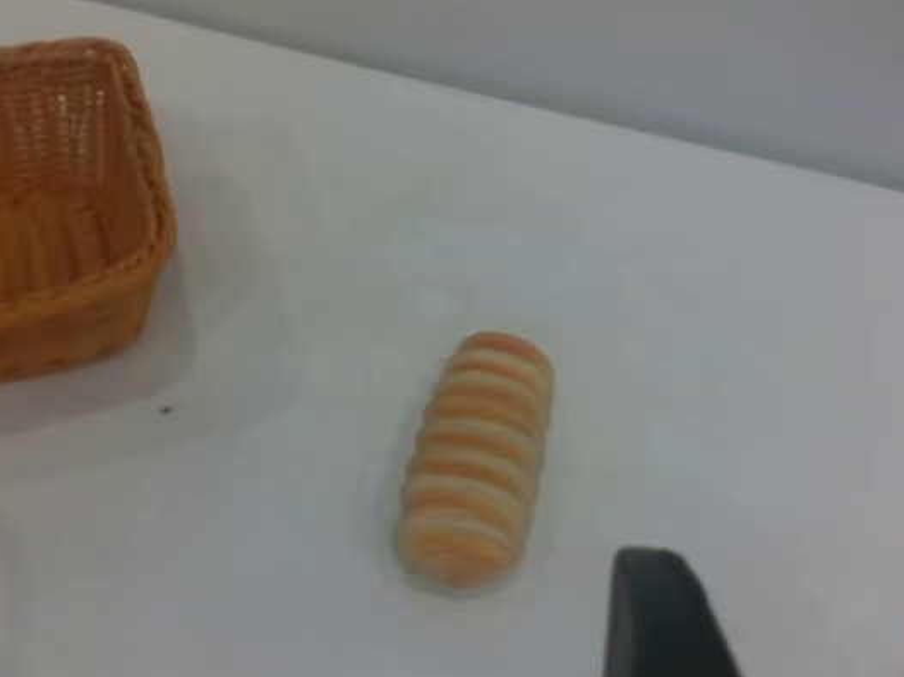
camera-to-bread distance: 0.505 m
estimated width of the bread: 0.065 m
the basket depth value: 0.499 m
